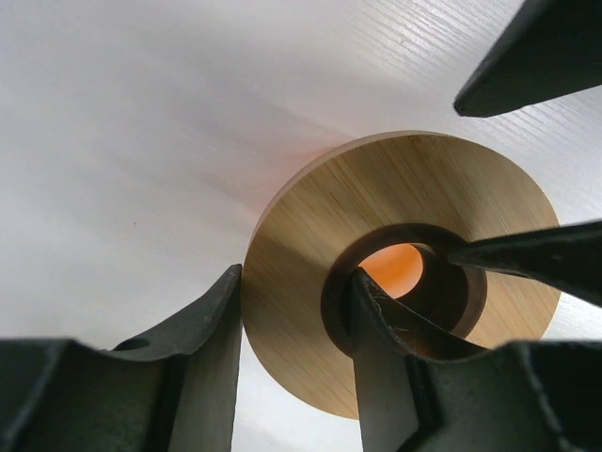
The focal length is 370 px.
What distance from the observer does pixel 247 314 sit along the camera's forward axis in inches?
3.71

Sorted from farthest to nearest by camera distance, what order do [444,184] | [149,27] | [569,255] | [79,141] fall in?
[79,141] → [149,27] → [444,184] → [569,255]

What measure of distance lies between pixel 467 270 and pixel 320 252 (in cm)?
5.5

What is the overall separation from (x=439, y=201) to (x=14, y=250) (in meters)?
0.318

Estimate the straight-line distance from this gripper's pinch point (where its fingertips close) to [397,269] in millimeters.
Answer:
44

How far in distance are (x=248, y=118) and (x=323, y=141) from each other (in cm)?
5.3

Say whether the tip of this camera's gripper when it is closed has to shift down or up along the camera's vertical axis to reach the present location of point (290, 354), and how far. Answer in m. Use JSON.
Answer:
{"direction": "down", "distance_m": 0.032}

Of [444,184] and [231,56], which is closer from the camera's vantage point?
[444,184]

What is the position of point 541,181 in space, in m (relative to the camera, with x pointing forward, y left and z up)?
(0.261, -0.170, 0.034)

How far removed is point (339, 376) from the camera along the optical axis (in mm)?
148

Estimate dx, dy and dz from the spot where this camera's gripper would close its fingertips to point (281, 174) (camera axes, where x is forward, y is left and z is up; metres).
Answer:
(0.114, 0.014, 0.056)

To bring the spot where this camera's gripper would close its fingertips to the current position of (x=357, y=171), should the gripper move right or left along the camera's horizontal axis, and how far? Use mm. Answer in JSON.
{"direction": "right", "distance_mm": 20}

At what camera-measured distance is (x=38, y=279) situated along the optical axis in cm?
29.3

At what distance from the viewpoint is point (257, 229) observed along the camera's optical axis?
131mm

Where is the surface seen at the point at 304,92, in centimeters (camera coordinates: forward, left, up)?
(24.6, 0.0, 9.1)

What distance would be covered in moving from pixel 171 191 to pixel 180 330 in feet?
0.670

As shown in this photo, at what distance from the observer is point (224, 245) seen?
0.281 meters

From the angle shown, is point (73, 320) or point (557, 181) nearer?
point (557, 181)

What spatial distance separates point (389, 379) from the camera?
0.049m

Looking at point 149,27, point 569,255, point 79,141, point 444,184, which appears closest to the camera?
point 569,255

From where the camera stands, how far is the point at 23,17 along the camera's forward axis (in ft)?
0.769

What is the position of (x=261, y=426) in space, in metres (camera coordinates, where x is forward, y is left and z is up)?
(0.333, 0.039, -0.179)

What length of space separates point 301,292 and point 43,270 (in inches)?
10.19

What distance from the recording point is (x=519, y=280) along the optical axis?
13.4 centimetres

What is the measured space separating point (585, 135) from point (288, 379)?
0.845ft

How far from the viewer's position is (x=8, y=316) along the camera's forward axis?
305 mm

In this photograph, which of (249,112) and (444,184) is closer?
(444,184)
